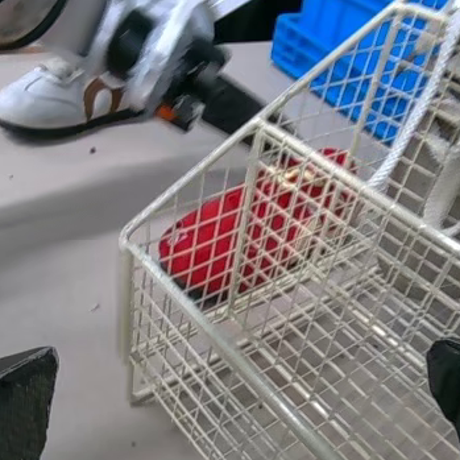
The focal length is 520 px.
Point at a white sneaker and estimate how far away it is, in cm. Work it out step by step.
Position in the image: (52, 102)
Edges: (49, 61), (70, 135)
Span in pixels = √((70 - 49)² + (135 - 61)²) = 77 px
Real span ≈ 6.5 cm
Distance from the camera = focal length × real span / span in pixels = 520 × 6.5 / 77 = 43.9 cm
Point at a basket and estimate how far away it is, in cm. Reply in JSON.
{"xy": [289, 376], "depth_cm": 29.1}
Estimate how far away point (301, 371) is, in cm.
29.8
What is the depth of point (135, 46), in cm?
31.6
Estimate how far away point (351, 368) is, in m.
0.300
